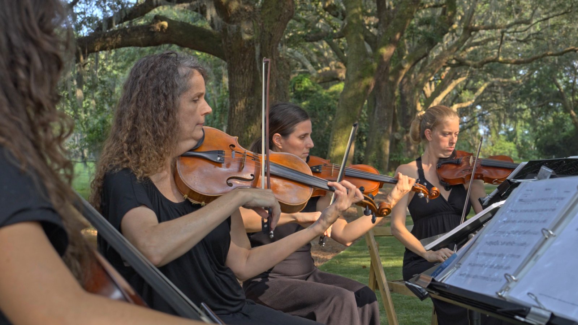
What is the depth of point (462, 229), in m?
2.477
